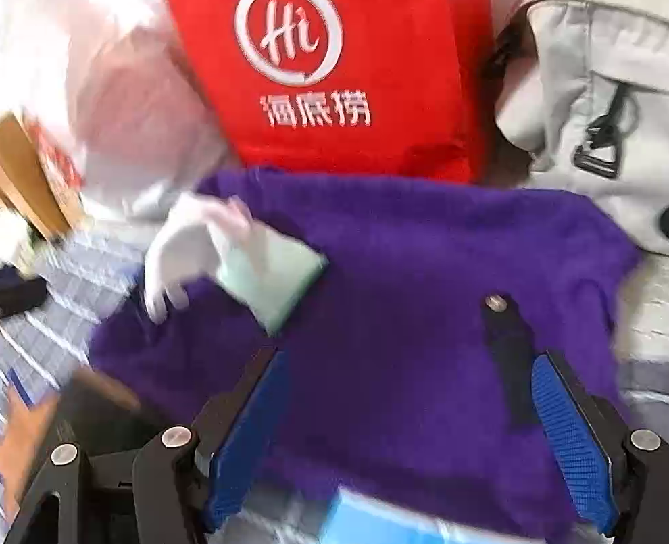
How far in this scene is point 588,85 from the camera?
0.651ft

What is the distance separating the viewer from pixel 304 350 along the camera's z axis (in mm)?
271

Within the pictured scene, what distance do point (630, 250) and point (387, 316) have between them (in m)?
0.161

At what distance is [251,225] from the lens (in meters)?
0.308

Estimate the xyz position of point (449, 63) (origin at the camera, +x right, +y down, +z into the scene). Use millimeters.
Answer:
(66, -127, 224)

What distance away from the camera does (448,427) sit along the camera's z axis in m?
0.213

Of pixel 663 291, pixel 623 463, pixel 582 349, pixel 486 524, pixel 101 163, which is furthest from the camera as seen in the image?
pixel 101 163

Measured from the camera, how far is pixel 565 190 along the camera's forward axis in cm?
24.0

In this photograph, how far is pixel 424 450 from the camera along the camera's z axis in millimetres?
209

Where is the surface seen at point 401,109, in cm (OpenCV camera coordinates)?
(4.3, -10.9, 26.2)

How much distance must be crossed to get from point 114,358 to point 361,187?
23.2 cm

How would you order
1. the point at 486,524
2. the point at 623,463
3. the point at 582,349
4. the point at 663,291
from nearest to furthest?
the point at 623,463 < the point at 486,524 < the point at 582,349 < the point at 663,291

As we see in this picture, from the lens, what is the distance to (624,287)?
228 millimetres

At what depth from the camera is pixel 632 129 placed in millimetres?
189

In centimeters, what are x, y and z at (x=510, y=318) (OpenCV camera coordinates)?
(10.7, 3.0, 23.8)

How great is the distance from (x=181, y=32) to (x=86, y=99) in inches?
4.00

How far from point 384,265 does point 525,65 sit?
17.9 cm

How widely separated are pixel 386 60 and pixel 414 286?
0.150 metres

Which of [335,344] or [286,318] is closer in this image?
[335,344]

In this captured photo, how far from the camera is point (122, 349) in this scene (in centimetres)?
29.5

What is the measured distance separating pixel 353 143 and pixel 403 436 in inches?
8.19

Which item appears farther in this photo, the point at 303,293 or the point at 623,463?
the point at 303,293

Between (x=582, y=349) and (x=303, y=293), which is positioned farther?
(x=303, y=293)
